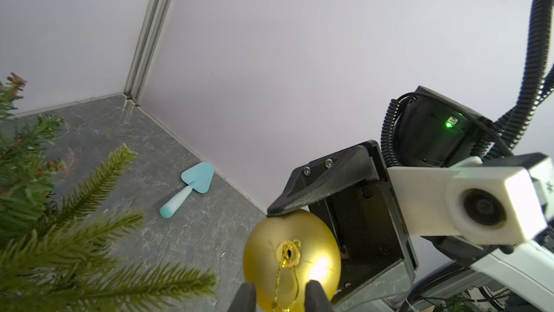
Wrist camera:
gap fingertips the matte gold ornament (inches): 0.8
